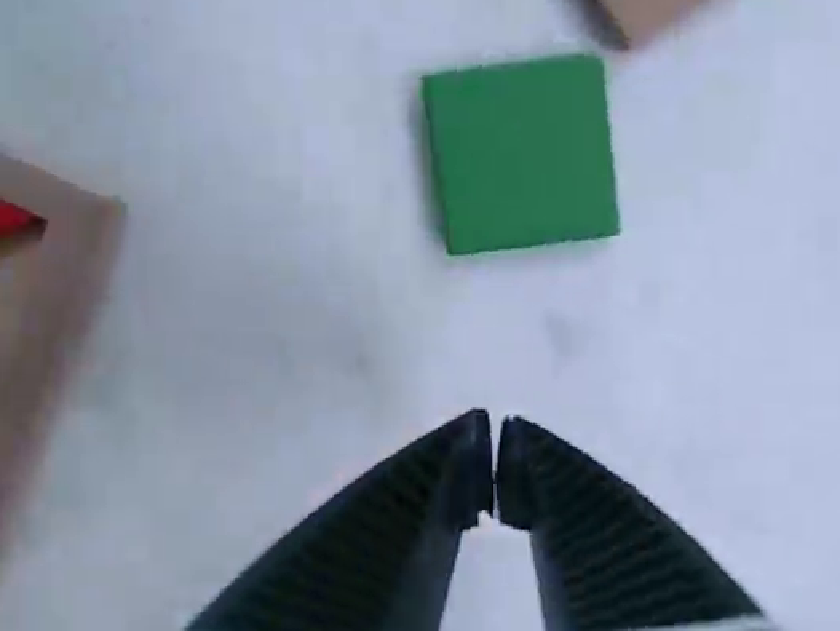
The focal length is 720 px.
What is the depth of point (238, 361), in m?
0.158
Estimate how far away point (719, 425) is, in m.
0.166
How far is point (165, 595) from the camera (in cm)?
16.7
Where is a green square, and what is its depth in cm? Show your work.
Pixel: (523, 154)
Opposite edges: (508, 62), (528, 248)
Size in the image = √((528 − 508)² + (248 − 62)²) = 187 px
Actual size ≈ 3.6 cm
Distance = focal length × actual size ÷ size in the image = 720 × 3.6 ÷ 187 = 13.9 cm
